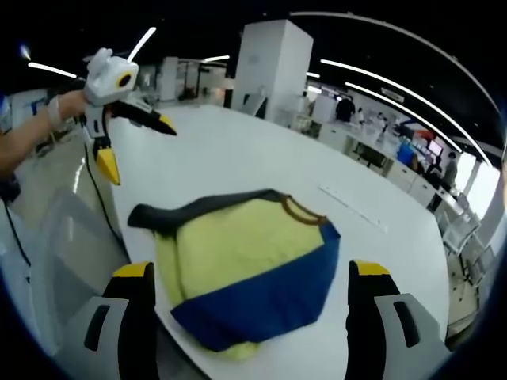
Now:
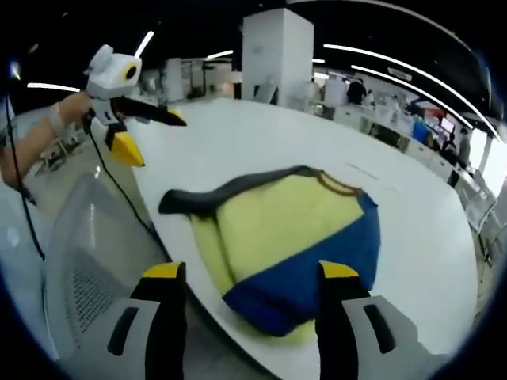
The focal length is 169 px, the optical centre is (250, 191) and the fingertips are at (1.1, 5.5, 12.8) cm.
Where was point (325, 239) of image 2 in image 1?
[278, 268]
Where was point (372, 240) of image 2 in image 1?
[326, 273]
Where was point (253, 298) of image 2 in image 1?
[195, 315]
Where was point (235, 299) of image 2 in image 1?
[181, 314]
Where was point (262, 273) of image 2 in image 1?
[210, 294]
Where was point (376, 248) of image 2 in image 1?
[329, 281]
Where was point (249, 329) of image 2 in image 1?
[195, 341]
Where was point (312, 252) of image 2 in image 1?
[263, 279]
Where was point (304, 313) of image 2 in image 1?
[245, 335]
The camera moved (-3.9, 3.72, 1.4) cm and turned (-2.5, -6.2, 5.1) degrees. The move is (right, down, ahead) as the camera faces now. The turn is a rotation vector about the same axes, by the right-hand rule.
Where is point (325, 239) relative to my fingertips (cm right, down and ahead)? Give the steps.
Match in image 1: (278, 268)
Lens distortion: too large to triangulate
Depth ≈ 25.5 cm
Right of the camera ≈ 12.7 cm
Down from the camera ≈ 8.1 cm
Offset = (right, down, depth) - fingertips = (12.7, 8.1, 25.5) - (1.1, 5.5, 12.8) = (11.6, 2.6, 12.7) cm
If I closed now, would that point be between the fingertips? no
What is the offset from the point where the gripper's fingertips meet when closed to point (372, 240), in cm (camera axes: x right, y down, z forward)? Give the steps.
Match in image 1: (326, 273)
Lens distortion: too large to triangulate
Depth ≈ 24.2 cm
Right of the camera ≈ 22.6 cm
Down from the camera ≈ 9.1 cm
Offset = (right, down, depth) - fingertips = (22.6, 9.1, 24.2) - (1.1, 5.5, 12.8) = (21.5, 3.6, 11.4) cm
If I closed now, would that point be between the fingertips? no
